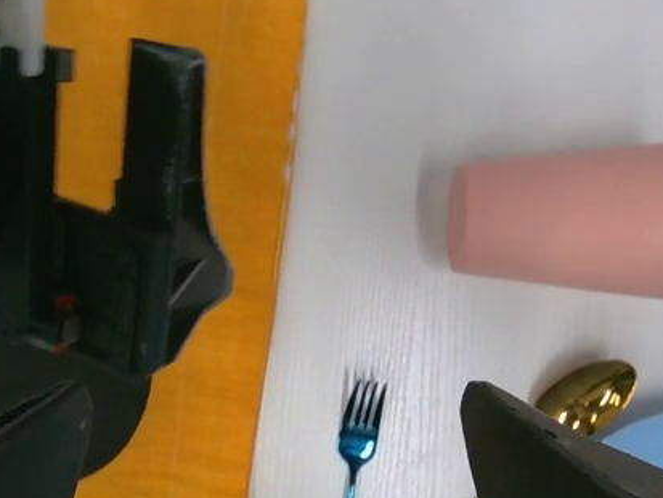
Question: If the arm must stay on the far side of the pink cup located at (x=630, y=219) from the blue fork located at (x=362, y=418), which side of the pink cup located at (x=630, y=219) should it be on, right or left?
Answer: right

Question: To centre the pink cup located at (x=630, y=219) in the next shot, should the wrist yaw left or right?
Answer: right

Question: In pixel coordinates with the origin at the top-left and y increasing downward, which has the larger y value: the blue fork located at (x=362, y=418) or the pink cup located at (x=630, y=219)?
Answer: the blue fork

